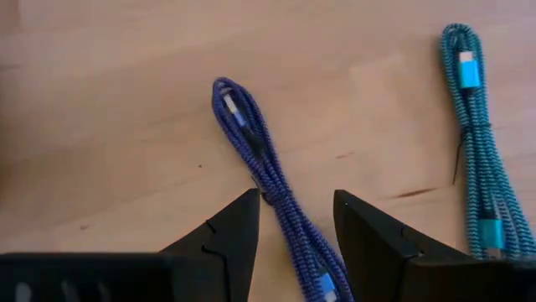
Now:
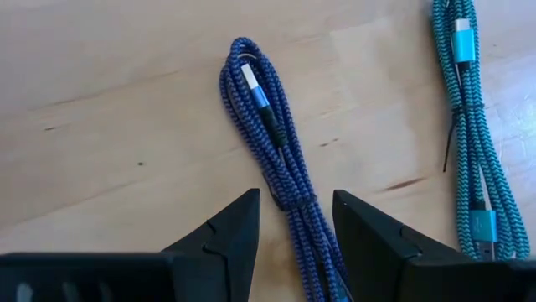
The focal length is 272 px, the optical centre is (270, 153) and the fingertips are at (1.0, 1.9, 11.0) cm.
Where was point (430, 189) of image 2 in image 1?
[441, 198]
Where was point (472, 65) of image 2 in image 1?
[478, 90]
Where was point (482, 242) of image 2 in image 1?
[490, 248]
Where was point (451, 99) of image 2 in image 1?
[459, 120]
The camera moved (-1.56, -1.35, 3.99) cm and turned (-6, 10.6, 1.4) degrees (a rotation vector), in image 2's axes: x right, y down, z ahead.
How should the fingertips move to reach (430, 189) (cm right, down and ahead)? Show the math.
Match in image 1: (441, 198)
Lens distortion: small
With the camera's turn undone = (441, 198) rotated by (6, -10.6, -1.4) degrees = (377, 163)
Disparity in x = 377 - 430 = -53 px
Pixels from centre = 377 - 270 = 107 px
Depth = (focal length * move right - pixels from centre * move ahead) / disparity = (272 * (-1.56) - 107 * 3.99) / (-53) = (-424.32 - 426.93) / (-53) = -851.25 / (-53) = 16.1 cm
Right of the camera = (x - centre x) * depth / focal length = (430 - 270) * 16.1 / 272 = 9.5 cm
Down from the camera = (y - centre y) * depth / focal length = (189 - 153) * 16.1 / 272 = 2.1 cm
From the fingertips = (right, down, depth) - fingertips = (9.5, 2.1, 16.1) - (1.0, 1.9, 11.0) = (8.5, 0.2, 5.1) cm
Is that point where the fingertips would close? no
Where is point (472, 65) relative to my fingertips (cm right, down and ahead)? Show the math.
Match in image 1: (478, 90)
Lens distortion: small
With the camera's turn undone = (478, 90) rotated by (6, -10.6, -1.4) degrees = (410, 64)
Disparity in x = 410 - 472 = -62 px
Pixels from centre = 410 - 270 = 140 px
Depth = (focal length * move right - pixels from centre * move ahead) / disparity = (272 * (-1.56) - 140 * 3.99) / (-62) = (-424.32 - 558.6) / (-62) = -982.92 / (-62) = 15.9 cm
Right of the camera ~ 12.0 cm
Down from the camera ~ -5.3 cm
From the fingertips = (right, down, depth) - fingertips = (12.0, -5.3, 15.9) - (1.0, 1.9, 11.0) = (11.0, -7.2, 4.9) cm
Is that point where the fingertips would close? no
